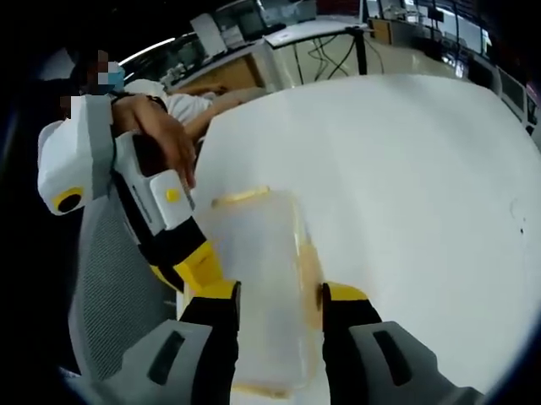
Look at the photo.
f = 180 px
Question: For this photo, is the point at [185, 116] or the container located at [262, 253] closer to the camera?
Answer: The container located at [262, 253]

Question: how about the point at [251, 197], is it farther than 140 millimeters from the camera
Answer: Yes

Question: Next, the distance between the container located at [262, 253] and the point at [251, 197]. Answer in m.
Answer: 0.082 meters

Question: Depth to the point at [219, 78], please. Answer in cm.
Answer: 141.1 centimeters

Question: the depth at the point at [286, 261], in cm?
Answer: 19.4 centimeters

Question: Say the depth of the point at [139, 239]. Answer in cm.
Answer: 12.1 centimeters

